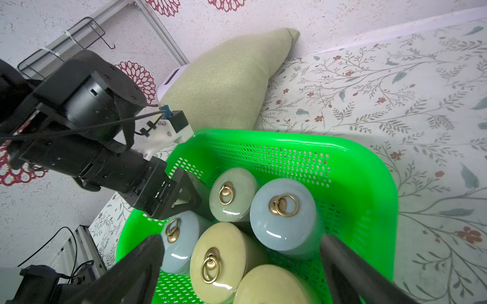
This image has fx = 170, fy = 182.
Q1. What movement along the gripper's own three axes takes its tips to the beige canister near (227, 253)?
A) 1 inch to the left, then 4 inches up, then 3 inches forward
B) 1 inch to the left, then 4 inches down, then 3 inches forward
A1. B) 1 inch to the left, then 4 inches down, then 3 inches forward

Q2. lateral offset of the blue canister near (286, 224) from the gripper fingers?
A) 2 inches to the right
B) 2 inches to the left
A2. A) 2 inches to the right

